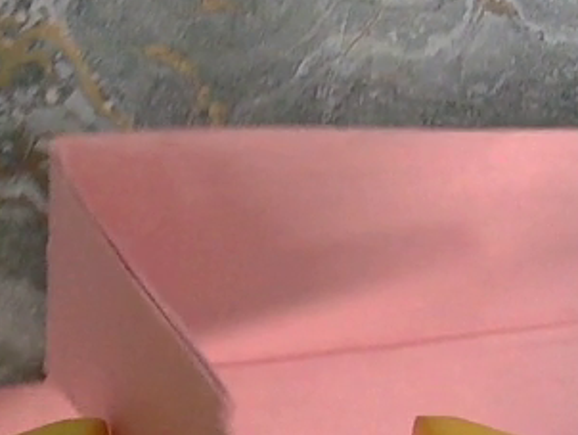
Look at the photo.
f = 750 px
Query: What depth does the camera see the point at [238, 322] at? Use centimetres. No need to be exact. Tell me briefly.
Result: Estimated at 12 centimeters.
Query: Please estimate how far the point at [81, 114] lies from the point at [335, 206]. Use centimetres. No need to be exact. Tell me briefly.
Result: It's about 4 centimeters.
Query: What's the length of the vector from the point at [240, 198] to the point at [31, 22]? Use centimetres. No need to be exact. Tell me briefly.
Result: ~4 centimeters
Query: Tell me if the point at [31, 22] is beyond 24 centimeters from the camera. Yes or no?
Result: No
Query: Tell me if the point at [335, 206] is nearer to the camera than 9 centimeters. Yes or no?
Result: No
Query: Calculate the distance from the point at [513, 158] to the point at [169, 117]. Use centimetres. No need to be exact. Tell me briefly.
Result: Roughly 6 centimeters in a straight line.
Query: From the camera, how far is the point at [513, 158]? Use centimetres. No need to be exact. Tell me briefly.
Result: About 14 centimeters.
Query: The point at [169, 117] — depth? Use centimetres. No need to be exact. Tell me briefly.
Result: 12 centimeters.
